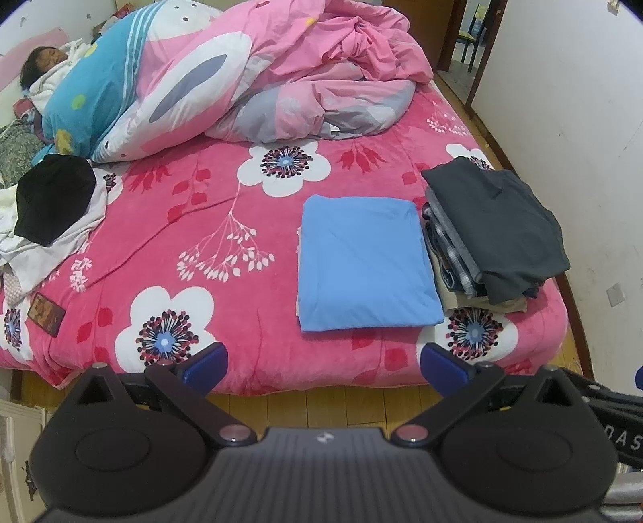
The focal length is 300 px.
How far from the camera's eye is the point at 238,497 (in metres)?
0.04

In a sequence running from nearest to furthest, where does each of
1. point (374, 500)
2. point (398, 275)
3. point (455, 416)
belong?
point (374, 500) → point (455, 416) → point (398, 275)

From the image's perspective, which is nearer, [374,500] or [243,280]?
[374,500]

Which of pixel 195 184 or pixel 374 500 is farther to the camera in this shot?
pixel 195 184

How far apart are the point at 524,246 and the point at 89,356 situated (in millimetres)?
901

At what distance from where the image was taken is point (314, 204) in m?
0.59

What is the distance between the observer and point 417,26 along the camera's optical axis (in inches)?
66.97

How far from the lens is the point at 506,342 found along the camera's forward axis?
0.55m

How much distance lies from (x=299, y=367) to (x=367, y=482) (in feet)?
1.60

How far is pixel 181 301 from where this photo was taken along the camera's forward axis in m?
0.56

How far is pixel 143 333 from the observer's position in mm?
517

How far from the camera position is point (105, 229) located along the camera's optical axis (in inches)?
25.32

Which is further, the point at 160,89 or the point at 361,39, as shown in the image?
the point at 361,39

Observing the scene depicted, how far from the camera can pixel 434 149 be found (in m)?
0.82

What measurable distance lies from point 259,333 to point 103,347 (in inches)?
14.00

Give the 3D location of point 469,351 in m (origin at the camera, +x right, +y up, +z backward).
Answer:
(0.304, -0.157, -0.550)

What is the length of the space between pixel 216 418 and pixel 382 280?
0.47 m

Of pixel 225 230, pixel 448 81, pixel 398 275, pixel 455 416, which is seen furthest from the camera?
pixel 448 81

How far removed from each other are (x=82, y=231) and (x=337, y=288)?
701 mm

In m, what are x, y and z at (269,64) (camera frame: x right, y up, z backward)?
(-0.149, 0.589, -0.673)

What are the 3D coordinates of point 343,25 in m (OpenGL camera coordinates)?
(0.073, 0.858, -0.755)

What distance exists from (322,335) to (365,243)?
18.7cm

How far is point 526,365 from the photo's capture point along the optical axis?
0.60m
